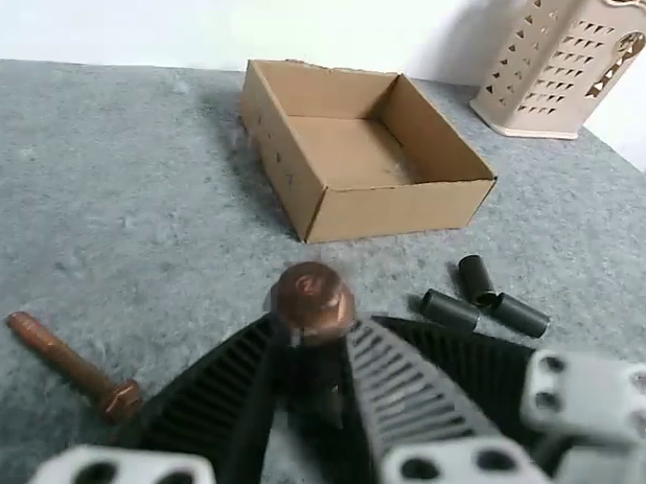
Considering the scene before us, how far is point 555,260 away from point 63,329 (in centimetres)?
35.5

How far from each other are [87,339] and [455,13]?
1.577ft

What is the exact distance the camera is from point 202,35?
0.412 m

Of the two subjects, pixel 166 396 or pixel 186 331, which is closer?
pixel 166 396

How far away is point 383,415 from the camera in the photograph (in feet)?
0.273

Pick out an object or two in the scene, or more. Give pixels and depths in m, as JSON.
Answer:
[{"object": "copper-coloured hex-headed metal bolt", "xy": [310, 299], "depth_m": 0.103}]

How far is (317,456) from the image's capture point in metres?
0.221

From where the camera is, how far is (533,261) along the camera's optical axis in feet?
1.242

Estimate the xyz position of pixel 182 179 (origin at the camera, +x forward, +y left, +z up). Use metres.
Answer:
(0.324, 0.096, 0.043)

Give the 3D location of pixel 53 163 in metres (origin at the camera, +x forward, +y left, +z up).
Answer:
(0.298, 0.169, 0.049)

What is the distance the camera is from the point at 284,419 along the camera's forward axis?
8.99 inches

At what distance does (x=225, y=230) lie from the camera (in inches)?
11.93

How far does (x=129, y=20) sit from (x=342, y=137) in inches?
7.72

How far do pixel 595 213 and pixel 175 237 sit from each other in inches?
15.63

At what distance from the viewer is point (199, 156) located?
1.134ft

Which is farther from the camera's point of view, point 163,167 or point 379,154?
point 379,154

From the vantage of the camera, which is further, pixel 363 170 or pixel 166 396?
pixel 363 170

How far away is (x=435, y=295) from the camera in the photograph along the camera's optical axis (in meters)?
0.298
